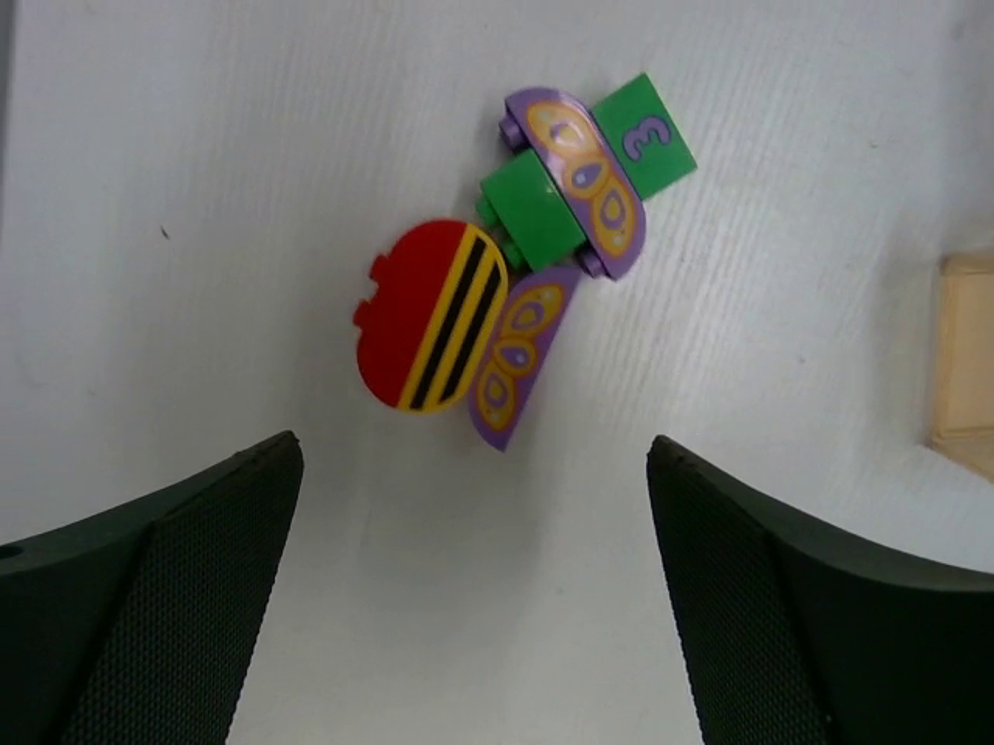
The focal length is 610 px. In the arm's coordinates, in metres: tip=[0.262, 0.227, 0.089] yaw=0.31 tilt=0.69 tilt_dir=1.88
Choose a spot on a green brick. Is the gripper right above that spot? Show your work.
Green brick: pixel (632, 115)
Going straight down, the gripper lands at: (478, 403)
Offset right in the picture ≈ 0.045 m
Offset up in the picture ≈ 0.087 m
Picture right, in the arm's axes = (cos(yaw), sin(yaw)) = (cos(0.31), sin(0.31)) = (0.952, 0.305)
Picture up, in the arm's axes = (-sin(yaw), cos(yaw)) = (-0.305, 0.952)
Move = offset right × picture right + offset up × picture up = 0.045 × (0.952, 0.305) + 0.087 × (-0.305, 0.952) = (0.016, 0.097) m
Target = tip + move = (0.262, 0.227) + (0.016, 0.097) = (0.278, 0.324) m
Length of the move = √(0.016² + 0.097²) = 0.098 m
Lined up (within 0.02 m)? 0.098 ≥ 0.02, so no
